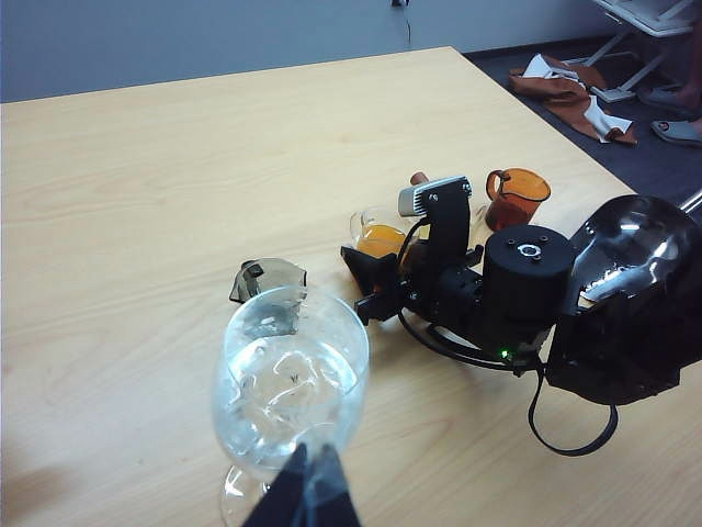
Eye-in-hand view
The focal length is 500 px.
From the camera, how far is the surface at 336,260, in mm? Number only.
529
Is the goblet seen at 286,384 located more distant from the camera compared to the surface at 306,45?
No.
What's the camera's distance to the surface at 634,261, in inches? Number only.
22.9
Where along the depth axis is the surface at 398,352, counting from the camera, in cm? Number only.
46.4
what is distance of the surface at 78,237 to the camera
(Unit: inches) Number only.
19.3
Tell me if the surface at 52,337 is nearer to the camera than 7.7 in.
No.
